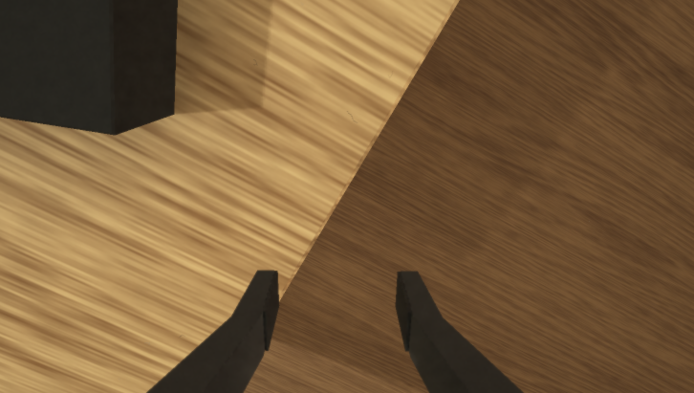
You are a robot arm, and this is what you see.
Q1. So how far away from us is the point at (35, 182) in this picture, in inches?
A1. 7.7 in

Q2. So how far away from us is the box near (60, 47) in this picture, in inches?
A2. 5.0 in

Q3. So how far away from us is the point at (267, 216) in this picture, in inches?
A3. 8.0 in

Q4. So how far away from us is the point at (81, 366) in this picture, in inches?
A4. 9.0 in

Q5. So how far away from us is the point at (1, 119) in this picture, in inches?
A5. 7.3 in

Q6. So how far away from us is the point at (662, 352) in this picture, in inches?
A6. 44.2 in

